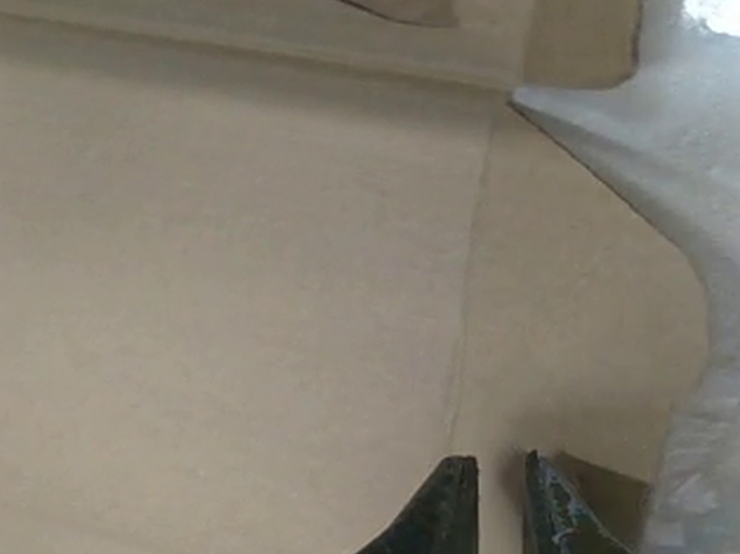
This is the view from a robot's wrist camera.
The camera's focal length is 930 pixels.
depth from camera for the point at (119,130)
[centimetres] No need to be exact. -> 17 centimetres or so.
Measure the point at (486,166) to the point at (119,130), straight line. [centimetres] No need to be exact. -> Roughly 7 centimetres.
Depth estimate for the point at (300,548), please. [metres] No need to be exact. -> About 0.18 metres.
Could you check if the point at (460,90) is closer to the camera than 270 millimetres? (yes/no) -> Yes.
